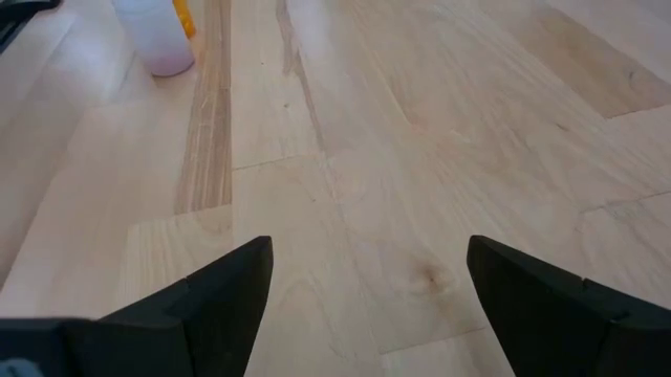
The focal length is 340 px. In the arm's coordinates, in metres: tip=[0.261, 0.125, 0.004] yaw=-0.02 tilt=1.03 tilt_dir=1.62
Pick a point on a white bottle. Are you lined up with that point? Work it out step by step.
White bottle: pixel (148, 16)
Going straight down, the gripper lands at: (371, 275)
Offset right in the picture ≈ -0.124 m
Offset up in the picture ≈ 0.153 m
Picture right, in the arm's axes = (cos(yaw), sin(yaw)) = (cos(-0.02), sin(-0.02)) = (1.000, -0.020)
Picture up, in the arm's axes = (-sin(yaw), cos(yaw)) = (0.020, 1.000)
Move = offset right · picture right + offset up · picture up = -0.124 · (1.000, -0.020) + 0.153 · (0.020, 1.000) = (-0.121, 0.155) m
Target = tip + move = (0.261, 0.125) + (-0.121, 0.155) = (0.140, 0.280) m
Length of the move = √((-0.121)² + 0.155²) = 0.197 m
Lined up (within 0.02 m)? 0.197 ≥ 0.02, so no
